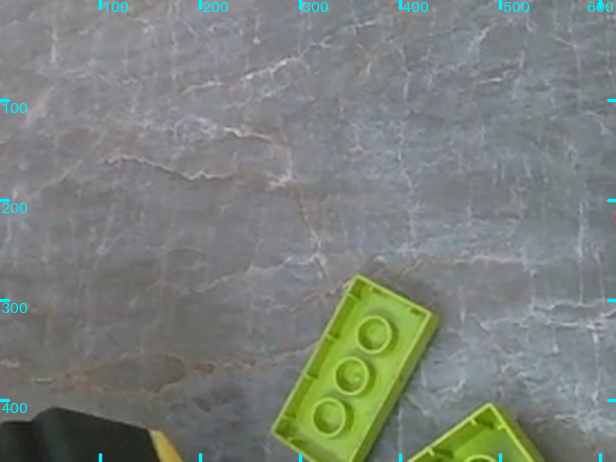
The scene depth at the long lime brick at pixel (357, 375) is thirty-one centimetres.
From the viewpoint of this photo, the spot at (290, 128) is thirty-six centimetres away.
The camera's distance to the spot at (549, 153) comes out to thirty-one centimetres.
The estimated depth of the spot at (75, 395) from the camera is thirty-seven centimetres.
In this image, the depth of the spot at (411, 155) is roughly thirty-three centimetres.
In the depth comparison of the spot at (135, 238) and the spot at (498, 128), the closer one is the spot at (498, 128).
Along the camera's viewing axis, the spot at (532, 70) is thirty-two centimetres out.
